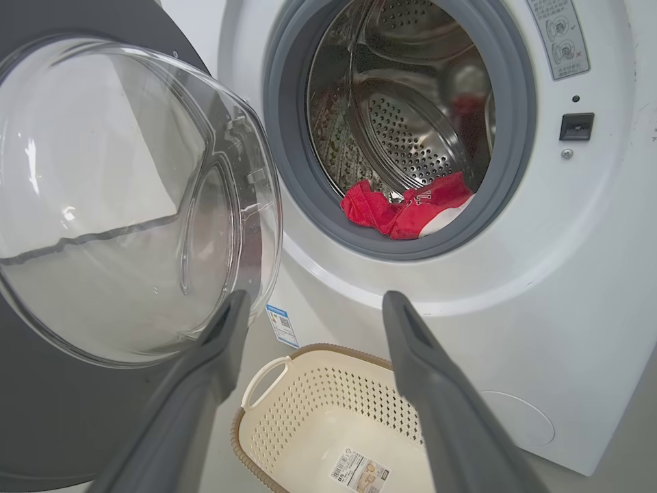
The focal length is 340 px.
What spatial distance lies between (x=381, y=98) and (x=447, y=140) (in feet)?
0.467

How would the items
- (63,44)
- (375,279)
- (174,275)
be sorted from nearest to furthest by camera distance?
(63,44) < (174,275) < (375,279)

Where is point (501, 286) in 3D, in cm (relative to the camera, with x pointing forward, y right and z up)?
(35.7, 18.0, -4.2)

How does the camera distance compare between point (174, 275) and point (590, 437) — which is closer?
point (174, 275)

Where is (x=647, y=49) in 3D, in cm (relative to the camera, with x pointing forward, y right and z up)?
(20.2, 19.3, 11.9)

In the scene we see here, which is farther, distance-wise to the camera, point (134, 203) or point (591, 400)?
point (591, 400)

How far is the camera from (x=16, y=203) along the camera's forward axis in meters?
0.164

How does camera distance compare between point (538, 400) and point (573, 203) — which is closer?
point (573, 203)

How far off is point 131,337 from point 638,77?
0.377 metres

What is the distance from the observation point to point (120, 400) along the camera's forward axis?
22.9 centimetres

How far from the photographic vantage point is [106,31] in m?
0.217

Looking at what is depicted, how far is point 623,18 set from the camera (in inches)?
8.00

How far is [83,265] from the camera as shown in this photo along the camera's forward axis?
194 millimetres

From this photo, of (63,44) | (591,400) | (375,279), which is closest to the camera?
(63,44)

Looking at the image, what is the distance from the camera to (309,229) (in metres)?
0.488

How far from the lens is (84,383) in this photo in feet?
0.669

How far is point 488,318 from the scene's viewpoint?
0.369 metres

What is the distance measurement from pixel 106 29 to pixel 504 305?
41.9 cm

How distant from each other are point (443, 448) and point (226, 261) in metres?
0.261

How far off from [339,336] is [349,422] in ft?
0.442

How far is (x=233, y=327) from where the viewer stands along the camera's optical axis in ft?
0.284

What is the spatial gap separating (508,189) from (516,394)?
0.797ft

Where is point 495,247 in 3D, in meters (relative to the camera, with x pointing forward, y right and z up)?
(0.348, 0.169, -0.001)
